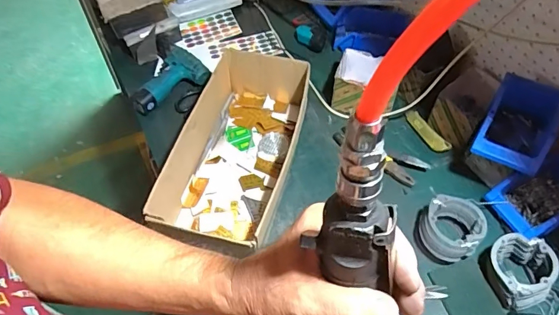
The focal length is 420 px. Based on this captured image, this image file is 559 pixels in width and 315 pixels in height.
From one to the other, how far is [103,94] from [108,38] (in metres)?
0.846

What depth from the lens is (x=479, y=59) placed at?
0.952m

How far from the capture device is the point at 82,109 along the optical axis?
75.35 inches

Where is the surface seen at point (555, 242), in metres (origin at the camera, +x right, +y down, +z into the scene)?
(0.536, 0.165, 0.807)

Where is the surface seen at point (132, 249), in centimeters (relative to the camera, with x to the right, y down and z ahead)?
(-11.4, 7.1, 32.2)

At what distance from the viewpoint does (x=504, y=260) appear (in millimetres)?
766

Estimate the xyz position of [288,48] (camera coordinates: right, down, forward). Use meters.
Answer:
(0.024, -0.295, 1.155)

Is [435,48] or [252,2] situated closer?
[435,48]

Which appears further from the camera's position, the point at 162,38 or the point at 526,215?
the point at 162,38

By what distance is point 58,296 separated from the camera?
335 millimetres

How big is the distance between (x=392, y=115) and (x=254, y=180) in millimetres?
359

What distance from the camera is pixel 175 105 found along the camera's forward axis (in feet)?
3.313

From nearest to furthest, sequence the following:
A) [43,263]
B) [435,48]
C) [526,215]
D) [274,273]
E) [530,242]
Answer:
[274,273] < [43,263] < [530,242] < [526,215] < [435,48]

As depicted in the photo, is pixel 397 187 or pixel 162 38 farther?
pixel 162 38

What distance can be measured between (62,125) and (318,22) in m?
1.343

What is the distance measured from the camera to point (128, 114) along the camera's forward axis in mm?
1830

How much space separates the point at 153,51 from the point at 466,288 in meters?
0.900

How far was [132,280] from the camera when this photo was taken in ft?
1.046

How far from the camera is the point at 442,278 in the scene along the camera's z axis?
754 mm

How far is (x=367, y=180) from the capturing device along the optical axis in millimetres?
206

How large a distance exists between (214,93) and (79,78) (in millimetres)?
1389

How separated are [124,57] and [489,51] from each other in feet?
2.945

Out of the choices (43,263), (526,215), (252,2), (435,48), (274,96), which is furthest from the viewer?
(252,2)
